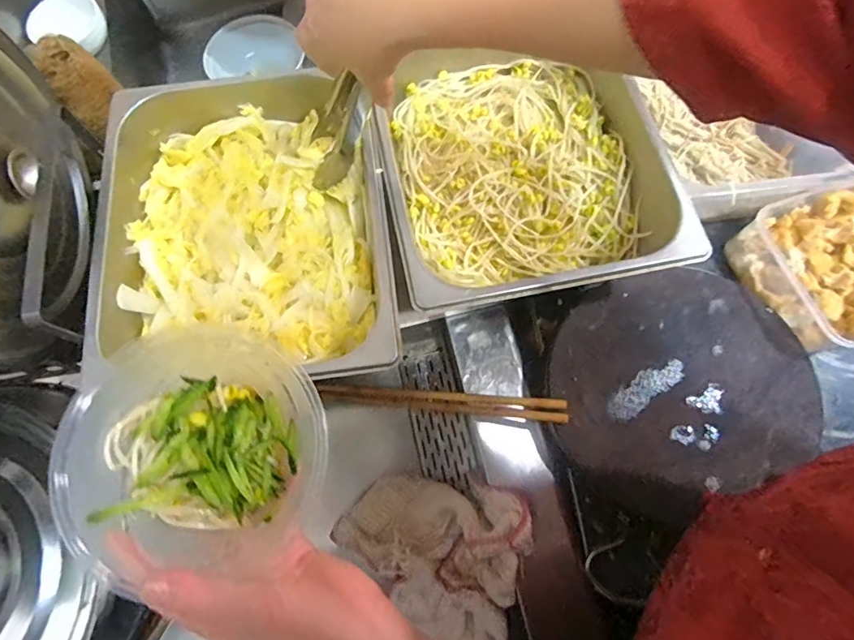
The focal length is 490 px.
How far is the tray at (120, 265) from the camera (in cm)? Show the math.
Opposite edges: (91, 255), (392, 255)
True size ≈ 30.4 cm
Apparent size = 392 - 91 = 301 px
Distance = focal length * true size / apparent size = 490 * 30.4 / 301 = 49.5 cm
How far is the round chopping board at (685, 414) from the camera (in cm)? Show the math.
Opposite edges: (547, 390), (821, 390)
True size ≈ 27.6 cm
Apparent size = 821 - 547 = 274 px
Distance = focal length * true size / apparent size = 490 * 27.6 / 274 = 49.4 cm
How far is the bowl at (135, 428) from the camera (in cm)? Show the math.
Opposite edges: (48, 465), (327, 465)
True size ≈ 17.8 cm
Apparent size = 327 - 48 = 279 px
Distance = focal length * true size / apparent size = 490 * 17.8 / 279 = 31.3 cm
